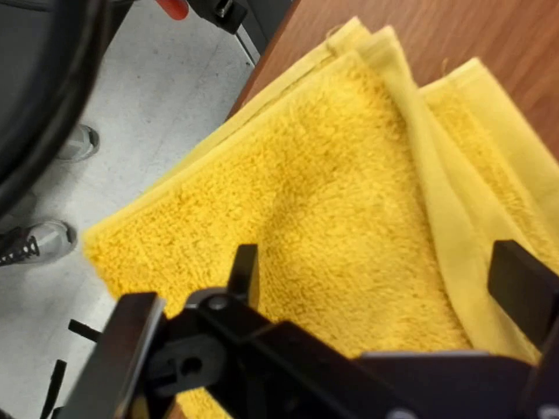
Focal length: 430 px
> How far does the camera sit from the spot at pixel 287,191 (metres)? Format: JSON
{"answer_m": 0.173}
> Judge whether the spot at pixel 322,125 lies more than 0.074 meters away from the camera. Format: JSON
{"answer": true}
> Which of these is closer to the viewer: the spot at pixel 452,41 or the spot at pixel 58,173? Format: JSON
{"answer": "spot at pixel 452,41"}
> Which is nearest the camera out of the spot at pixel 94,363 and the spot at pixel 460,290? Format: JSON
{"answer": "spot at pixel 94,363"}
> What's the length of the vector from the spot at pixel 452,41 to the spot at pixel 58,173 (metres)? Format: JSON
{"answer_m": 1.000}
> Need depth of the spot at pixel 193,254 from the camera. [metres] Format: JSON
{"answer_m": 0.178}
